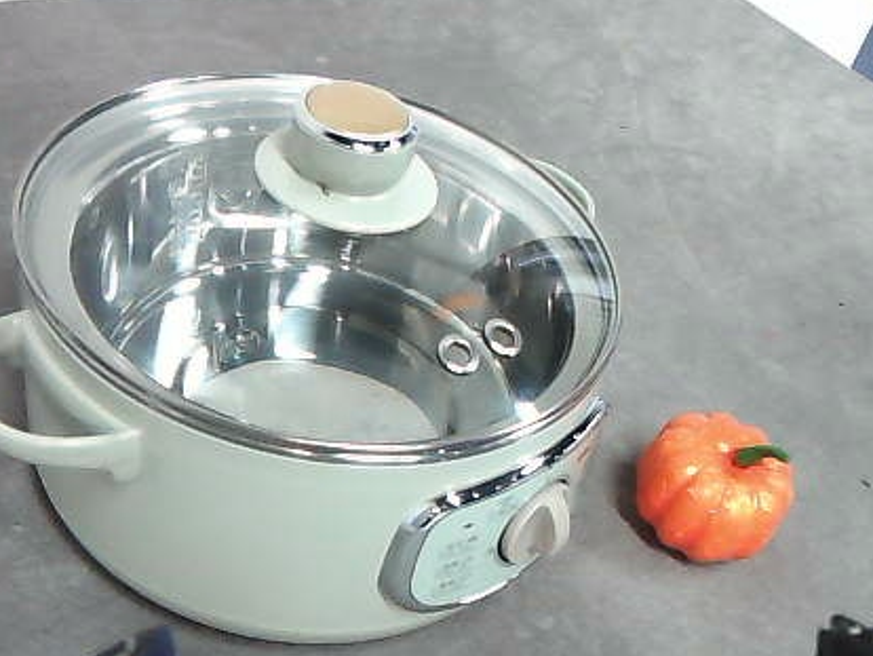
Input: Nudging the lid at <313, 268> sideways with fingers on its right side in the camera's view: away from the gripper or toward the gripper?
Output: Away from the gripper.
Input: Is there more horizontal room between the green stem at <745, 456> and the left edge of the photo than between it and the right edge?
Output: Yes.
Input: Is 'go left' good advice for getting the gripper to the orange pumpkin at <711, 479>, judging by the camera view?
Output: No.
